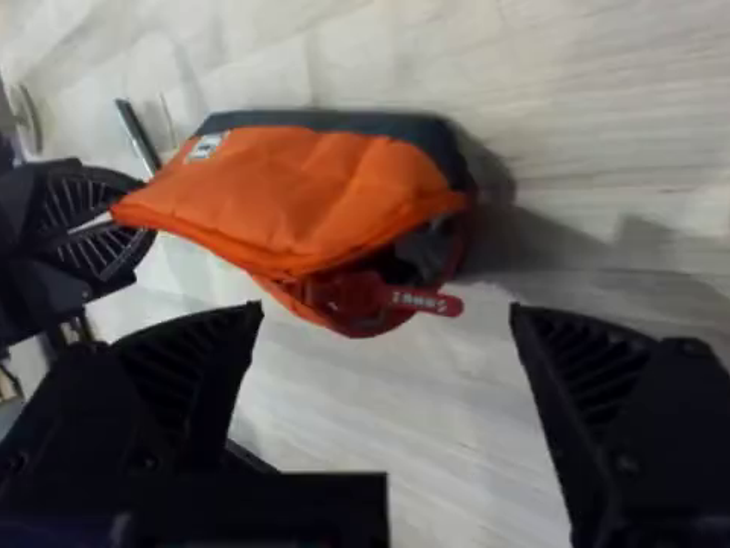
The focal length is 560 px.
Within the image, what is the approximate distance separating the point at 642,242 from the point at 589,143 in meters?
0.040

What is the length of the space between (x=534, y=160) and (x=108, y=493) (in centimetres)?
18.3

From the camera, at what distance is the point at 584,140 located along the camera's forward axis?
0.201 m

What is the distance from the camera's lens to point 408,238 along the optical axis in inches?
9.35

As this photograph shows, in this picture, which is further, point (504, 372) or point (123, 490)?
point (504, 372)

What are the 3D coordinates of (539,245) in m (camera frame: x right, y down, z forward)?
(0.072, -0.012, 0.229)

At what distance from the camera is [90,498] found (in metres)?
0.103

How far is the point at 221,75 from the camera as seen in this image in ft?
1.238

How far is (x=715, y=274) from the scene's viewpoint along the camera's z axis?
181 mm

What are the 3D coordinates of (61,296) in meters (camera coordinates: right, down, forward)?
(-0.184, 0.013, 0.343)

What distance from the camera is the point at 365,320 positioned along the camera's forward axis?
21.8 cm

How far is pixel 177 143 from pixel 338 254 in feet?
1.008

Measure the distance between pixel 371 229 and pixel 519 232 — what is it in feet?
0.222

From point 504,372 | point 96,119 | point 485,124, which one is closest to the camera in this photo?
point 485,124

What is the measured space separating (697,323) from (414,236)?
0.111 m

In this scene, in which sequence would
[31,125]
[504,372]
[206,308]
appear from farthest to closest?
[31,125]
[206,308]
[504,372]

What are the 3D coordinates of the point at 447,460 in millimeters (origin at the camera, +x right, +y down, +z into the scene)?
(47, 106, 317)

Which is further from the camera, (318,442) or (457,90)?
(318,442)

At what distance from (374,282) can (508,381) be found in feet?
0.313

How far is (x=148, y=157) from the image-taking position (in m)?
0.500

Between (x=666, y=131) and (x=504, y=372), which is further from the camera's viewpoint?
(x=504, y=372)

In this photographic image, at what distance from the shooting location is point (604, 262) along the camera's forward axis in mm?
210

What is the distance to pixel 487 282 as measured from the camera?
25.6 cm
